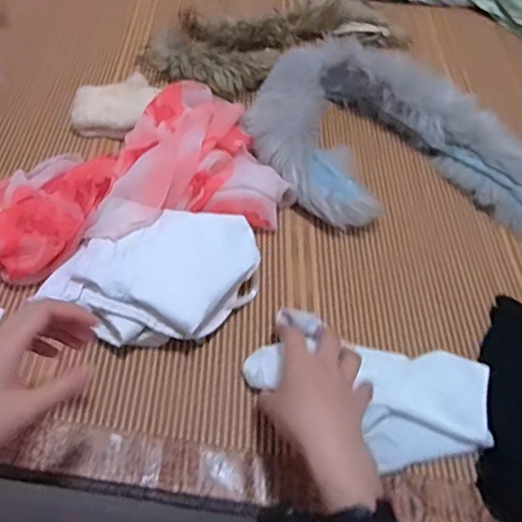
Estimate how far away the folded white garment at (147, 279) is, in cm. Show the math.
Opposite edges: (37, 298), (246, 220)
True span ≈ 23.1 cm
Apparent span = sqrt((246 - 37)^2 + (298 - 220)^2) = 223 px
Focal length ≈ 540 px
Depth = focal length * true span / apparent span = 540 * 23.1 / 223 = 55.9 cm
